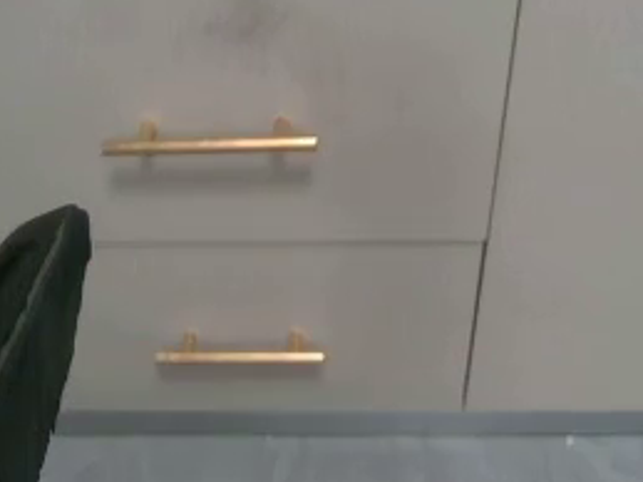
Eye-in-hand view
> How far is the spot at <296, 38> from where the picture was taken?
That's 56.0 centimeters.
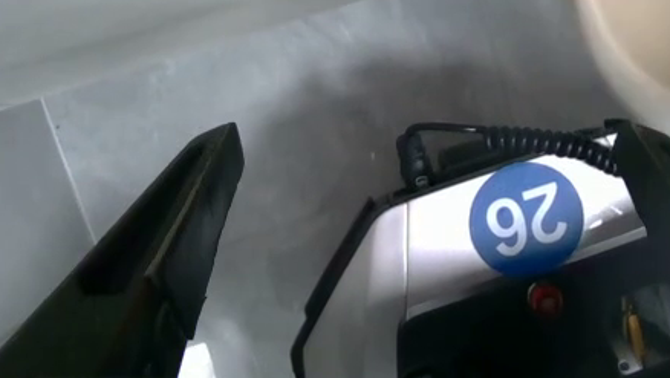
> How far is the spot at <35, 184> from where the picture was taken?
That's 60.2 centimeters.
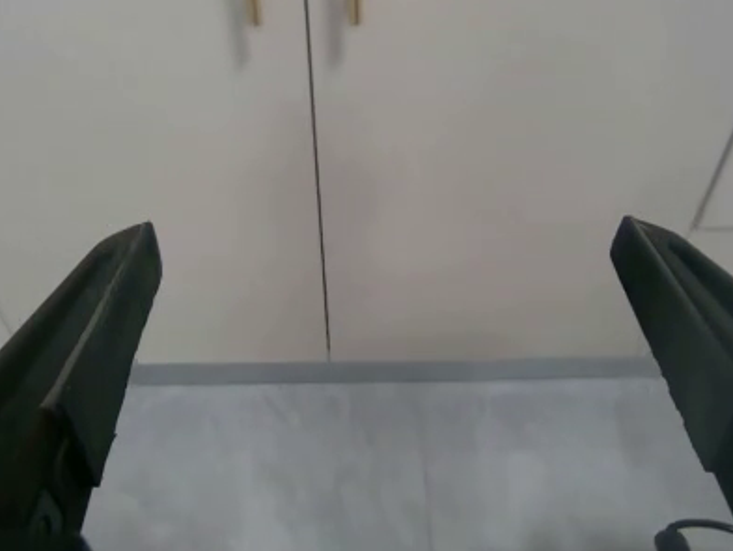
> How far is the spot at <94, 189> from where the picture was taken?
That's 60.1 centimeters.
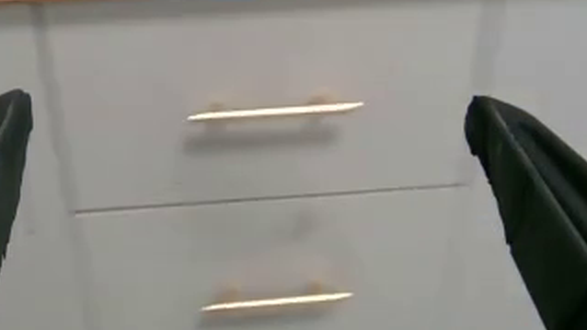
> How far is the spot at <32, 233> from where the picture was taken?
That's 60.5 centimeters.
